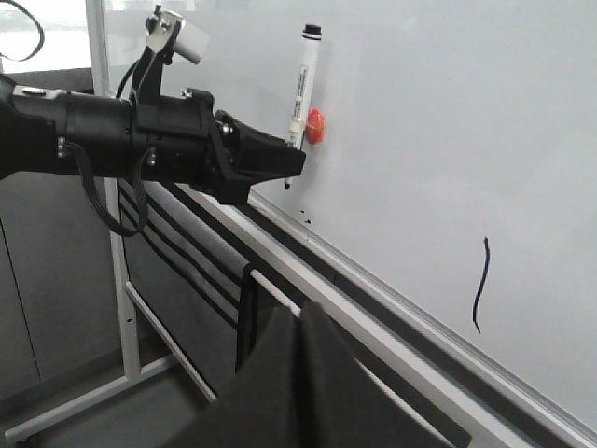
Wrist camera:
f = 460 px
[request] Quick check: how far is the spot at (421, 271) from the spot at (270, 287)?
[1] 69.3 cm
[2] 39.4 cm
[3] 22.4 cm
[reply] 3
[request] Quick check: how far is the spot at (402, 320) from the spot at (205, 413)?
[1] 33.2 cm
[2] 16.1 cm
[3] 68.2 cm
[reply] 1
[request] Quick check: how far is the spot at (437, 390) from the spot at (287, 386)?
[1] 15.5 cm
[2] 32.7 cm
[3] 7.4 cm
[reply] 2
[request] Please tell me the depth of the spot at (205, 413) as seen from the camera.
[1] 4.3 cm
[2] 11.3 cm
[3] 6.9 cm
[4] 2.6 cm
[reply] 3
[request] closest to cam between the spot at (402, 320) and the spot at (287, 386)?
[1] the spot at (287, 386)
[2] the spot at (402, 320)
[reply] 1
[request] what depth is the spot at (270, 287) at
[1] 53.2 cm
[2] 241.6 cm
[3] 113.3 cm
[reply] 1
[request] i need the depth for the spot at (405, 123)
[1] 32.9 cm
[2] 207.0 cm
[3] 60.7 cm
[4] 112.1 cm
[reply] 1
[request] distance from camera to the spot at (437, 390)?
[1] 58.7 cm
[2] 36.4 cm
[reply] 2
